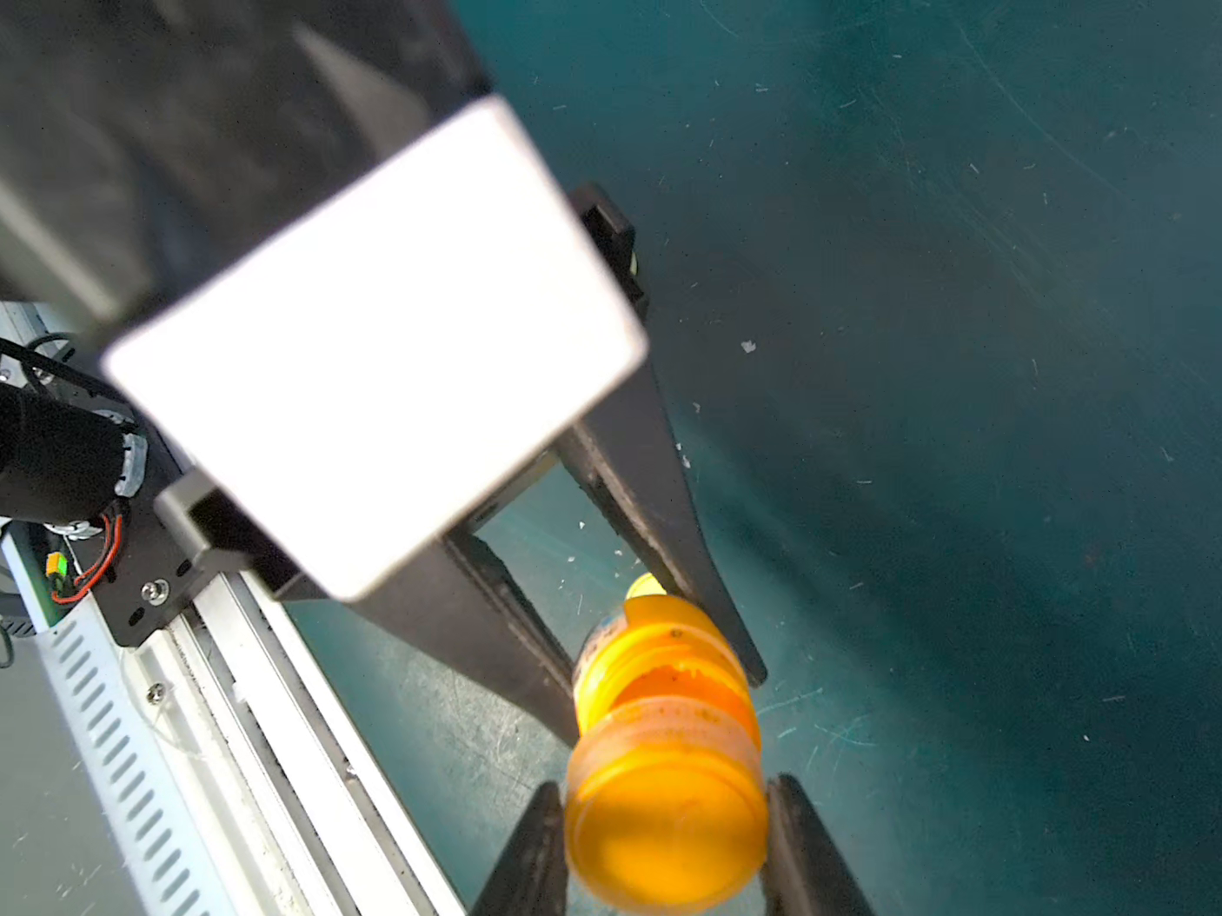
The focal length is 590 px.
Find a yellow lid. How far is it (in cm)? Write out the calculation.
Pixel: (667, 809)
Edges: (565, 806), (767, 806)
Apparent size = 767 - 565 = 202 px
Actual size ≈ 3.0 cm
Depth = focal length · actual size / apparent size = 590 · 3.0 / 202 = 8.8 cm
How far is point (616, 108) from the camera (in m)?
0.35
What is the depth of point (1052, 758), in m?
0.23
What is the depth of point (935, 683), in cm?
24.3
